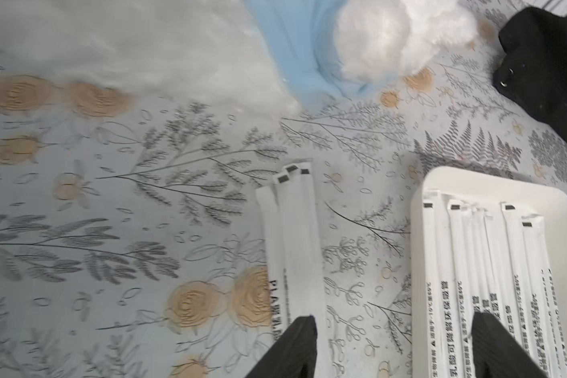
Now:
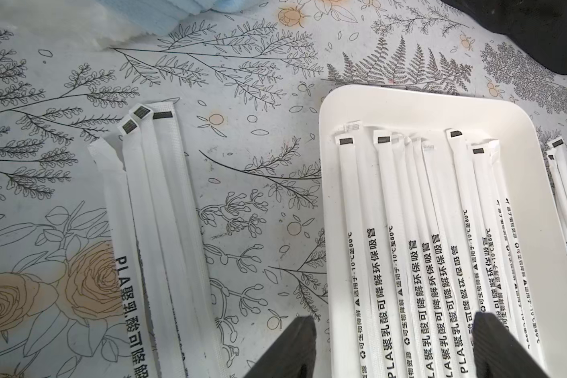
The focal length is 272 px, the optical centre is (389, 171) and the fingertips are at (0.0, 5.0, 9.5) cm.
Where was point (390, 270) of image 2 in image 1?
[458, 319]
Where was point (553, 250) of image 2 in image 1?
out of view
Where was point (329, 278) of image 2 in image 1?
[413, 320]
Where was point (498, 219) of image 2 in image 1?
[542, 286]
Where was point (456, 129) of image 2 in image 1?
[510, 204]
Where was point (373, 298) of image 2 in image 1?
[444, 341]
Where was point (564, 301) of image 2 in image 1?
out of view
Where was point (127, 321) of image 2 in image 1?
[274, 332]
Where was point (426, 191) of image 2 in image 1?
[487, 254]
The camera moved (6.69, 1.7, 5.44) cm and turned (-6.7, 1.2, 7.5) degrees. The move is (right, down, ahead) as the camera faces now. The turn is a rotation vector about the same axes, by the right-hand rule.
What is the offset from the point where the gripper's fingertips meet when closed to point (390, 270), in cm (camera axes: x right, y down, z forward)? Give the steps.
Match in image 1: (458, 319)
Lens distortion: small
Without the rotation = (458, 319) rotated by (6.7, -1.2, -7.5) degrees = (464, 270)
Shift in x = 464 - 390 = 74 px
Pixels from centre = 464 - 389 = 75 px
Depth = (focal length × move right - pixels from centre × move ahead) / shift = (272 × 6.69 - 75 × 5.44) / 74 = (1819.68 - 408) / 74 = 1411.68 / 74 = 19.1 cm
Right of the camera ≈ 0.1 cm
Down from the camera ≈ 6.5 cm
Offset = (right, down, depth) - fingertips = (0.1, 6.5, 19.1) - (0.0, 5.0, 9.5) = (0.1, 1.5, 9.6) cm
Would the fingertips close on that exact spot? no
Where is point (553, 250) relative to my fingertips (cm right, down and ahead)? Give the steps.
Match in image 1: out of view, so can't triangulate
Estimated depth ≈ 21.4 cm
Right of the camera ≈ 12.9 cm
Down from the camera ≈ 5.8 cm
Offset = (right, down, depth) - fingertips = (12.9, 5.8, 21.4) - (0.0, 5.0, 9.5) = (12.9, 0.8, 11.9) cm
Would the fingertips close on that exact spot? no
